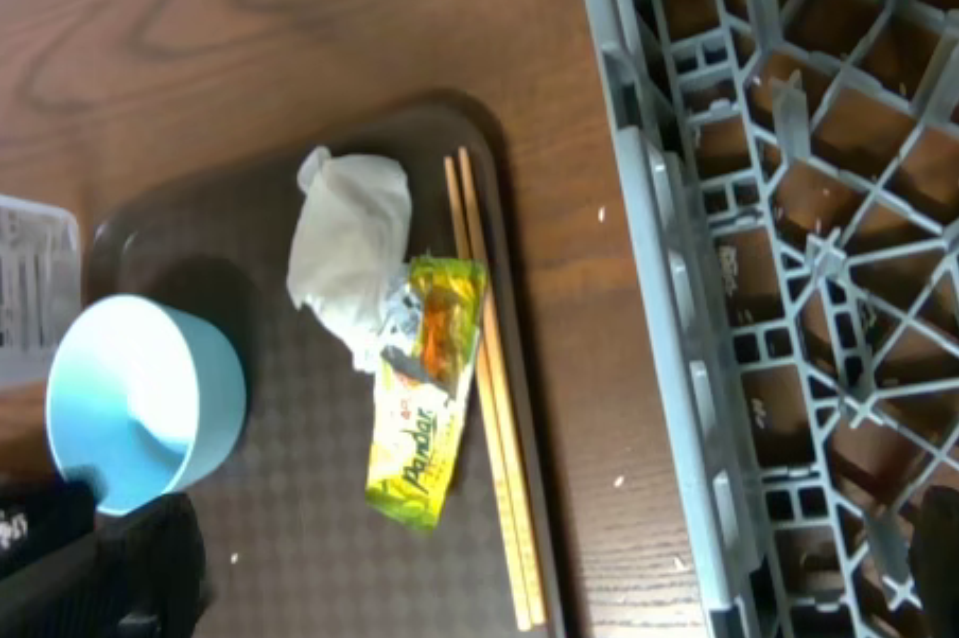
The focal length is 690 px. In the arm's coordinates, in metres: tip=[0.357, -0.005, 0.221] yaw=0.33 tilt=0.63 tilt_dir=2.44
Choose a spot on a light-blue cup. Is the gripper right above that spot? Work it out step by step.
Light-blue cup: at (134, 405)
Going straight down, the gripper lands at: (710, 446)
Offset right in the picture ≈ -0.367 m
Offset up in the picture ≈ -0.001 m
Picture right, in the arm's axes = (cos(yaw), sin(yaw)) = (cos(0.33), sin(0.33)) = (0.946, 0.324)
Picture up, in the arm's axes = (-sin(yaw), cos(yaw)) = (-0.324, 0.946)
Move = offset right × picture right + offset up × picture up = -0.367 × (0.946, 0.324) + (-0.001) × (-0.324, 0.946) = (-0.347, -0.120) m
New position = tip + move = (0.357, -0.005) + (-0.347, -0.120) = (0.010, -0.125) m
Length of the move = √((-0.347)² + (-0.120)²) = 0.367 m
Lined up (within 0.02 m)? 0.367 ≥ 0.02, so no
